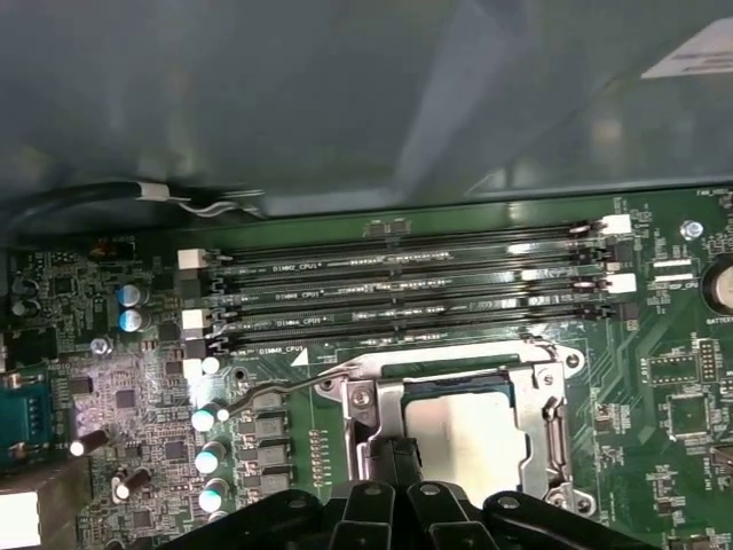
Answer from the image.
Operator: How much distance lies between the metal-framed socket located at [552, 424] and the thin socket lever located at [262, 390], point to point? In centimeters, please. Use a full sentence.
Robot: The distance from the metal-framed socket located at [552, 424] to the thin socket lever located at [262, 390] is 10.9 cm.
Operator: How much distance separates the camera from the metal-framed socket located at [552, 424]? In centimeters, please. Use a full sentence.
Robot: The camera is separated from the metal-framed socket located at [552, 424] by 16.9 cm.
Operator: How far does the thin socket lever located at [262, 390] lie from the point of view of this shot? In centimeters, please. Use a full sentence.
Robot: Looking through the camera, the thin socket lever located at [262, 390] is about 16.6 cm away.
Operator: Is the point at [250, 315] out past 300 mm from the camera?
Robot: no
